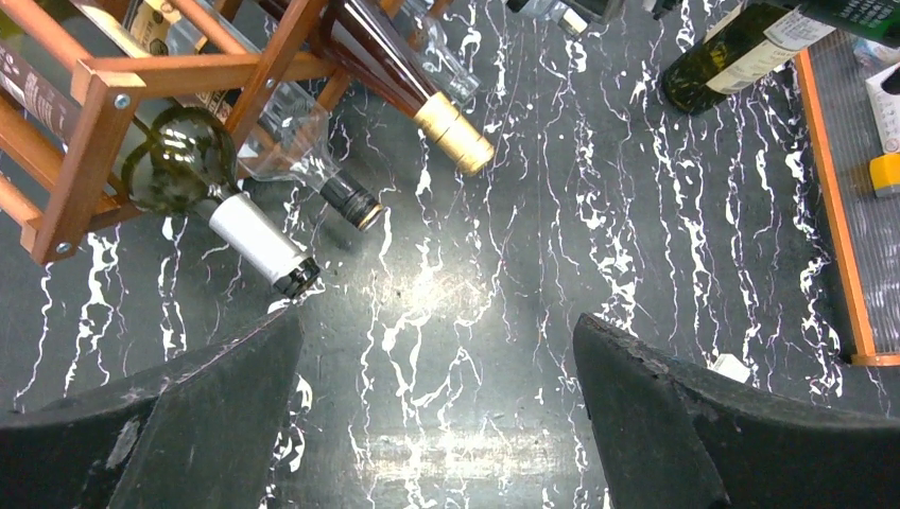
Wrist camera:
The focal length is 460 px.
<question>Sweeping your eyes across the image from left to right, which do you reach first, the wine bottle at (x=173, y=169) or the dark bottle at (x=358, y=39)?</question>
<answer>the wine bottle</answer>
<question>Treated as a south-up map, would the wine bottle at (x=173, y=169) lie to the north of the dark bottle at (x=358, y=39)?</question>
<answer>yes</answer>
<question>If a sheet were pulled sideways across the picture so it covered the wine bottle at (x=173, y=169) before the dark bottle at (x=358, y=39), which side would it come from, right or left?</question>
<answer>left</answer>
